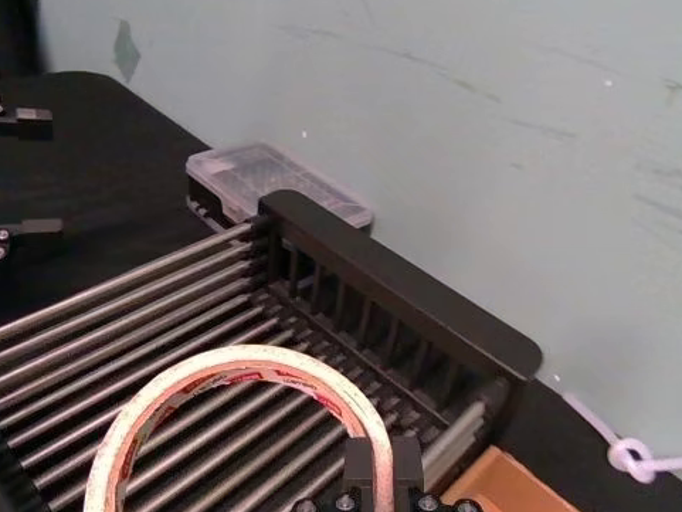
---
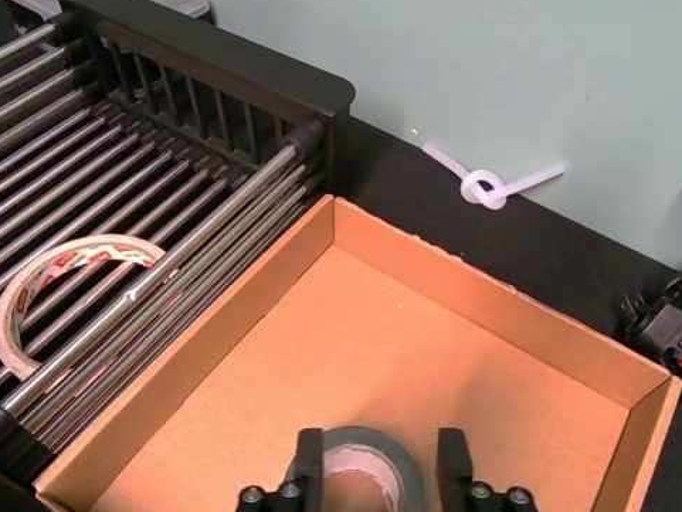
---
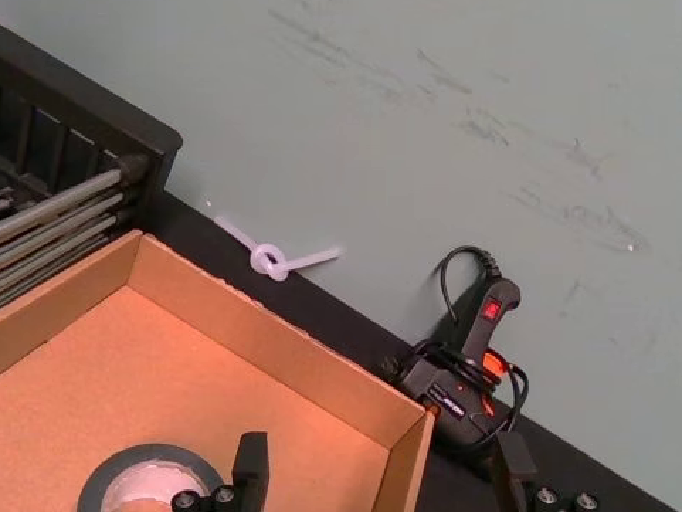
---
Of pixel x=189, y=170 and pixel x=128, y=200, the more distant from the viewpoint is pixel x=189, y=170.
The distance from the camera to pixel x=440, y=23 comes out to 32 centimetres.
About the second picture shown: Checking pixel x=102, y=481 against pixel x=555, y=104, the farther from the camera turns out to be pixel x=555, y=104.
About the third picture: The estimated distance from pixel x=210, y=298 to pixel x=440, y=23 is 20 centimetres.
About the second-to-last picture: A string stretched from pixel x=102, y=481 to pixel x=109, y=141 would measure 24 centimetres.
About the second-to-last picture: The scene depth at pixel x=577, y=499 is 25 centimetres.
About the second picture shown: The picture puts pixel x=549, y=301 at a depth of 32 centimetres.
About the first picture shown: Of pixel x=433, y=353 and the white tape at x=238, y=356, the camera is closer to the white tape at x=238, y=356.
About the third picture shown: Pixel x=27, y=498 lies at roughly 22 centimetres from the camera.
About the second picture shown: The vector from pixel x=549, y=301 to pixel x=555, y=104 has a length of 11 centimetres.
